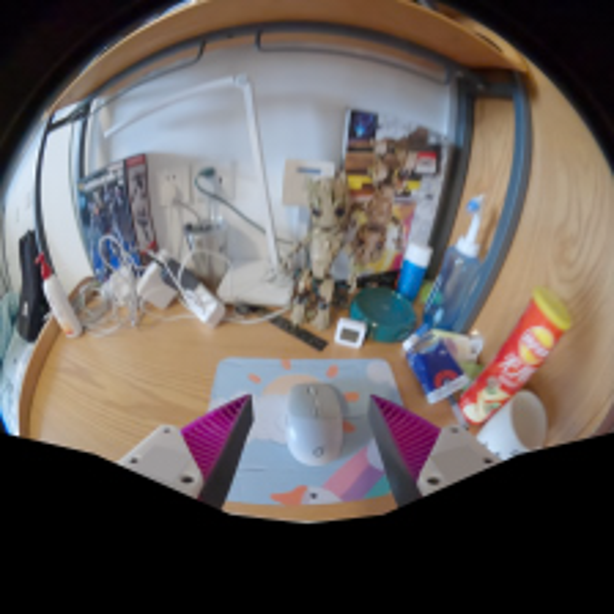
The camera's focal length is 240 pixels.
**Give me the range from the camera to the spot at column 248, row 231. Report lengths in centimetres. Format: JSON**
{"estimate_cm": 48.4}

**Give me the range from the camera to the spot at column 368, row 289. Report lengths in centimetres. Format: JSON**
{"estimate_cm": 44.8}

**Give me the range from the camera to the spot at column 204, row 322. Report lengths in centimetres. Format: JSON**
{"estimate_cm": 39.8}

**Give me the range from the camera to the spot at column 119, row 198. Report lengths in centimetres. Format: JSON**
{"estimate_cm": 32.9}

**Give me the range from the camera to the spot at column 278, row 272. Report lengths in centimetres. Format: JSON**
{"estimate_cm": 44.6}

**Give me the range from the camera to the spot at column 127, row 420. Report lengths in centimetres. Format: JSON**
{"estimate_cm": 23.0}

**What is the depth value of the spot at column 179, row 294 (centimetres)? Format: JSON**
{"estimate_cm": 43.2}

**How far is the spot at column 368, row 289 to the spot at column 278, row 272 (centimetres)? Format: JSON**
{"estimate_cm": 17.4}

